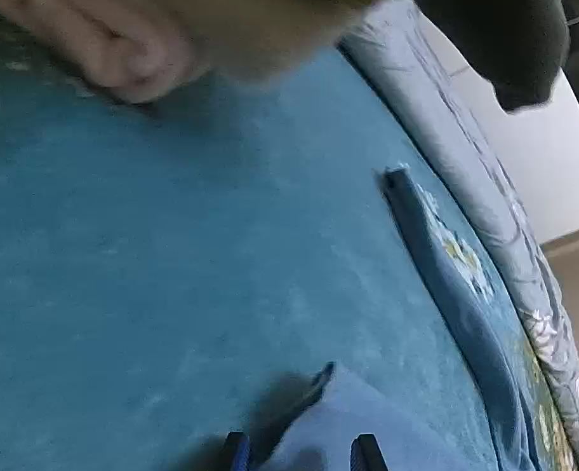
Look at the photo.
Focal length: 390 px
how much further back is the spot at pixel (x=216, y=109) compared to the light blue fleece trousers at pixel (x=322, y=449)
Depth difference is 7.0 cm.

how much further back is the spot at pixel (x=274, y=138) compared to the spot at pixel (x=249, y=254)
Depth difference is 6.4 cm.

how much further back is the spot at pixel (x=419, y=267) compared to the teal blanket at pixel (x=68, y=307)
Depth difference is 21.4 cm.

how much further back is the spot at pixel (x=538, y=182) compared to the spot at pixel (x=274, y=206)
Depth difference is 150.1 cm.

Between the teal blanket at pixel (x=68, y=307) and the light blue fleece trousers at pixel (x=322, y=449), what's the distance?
Roughly 10.5 cm in a straight line.

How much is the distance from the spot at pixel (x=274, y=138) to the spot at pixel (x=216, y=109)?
Best guess: 4.4 cm.

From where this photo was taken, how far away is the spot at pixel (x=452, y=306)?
Around 30.9 cm.

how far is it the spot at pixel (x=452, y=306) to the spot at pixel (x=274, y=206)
It's about 19.6 cm.

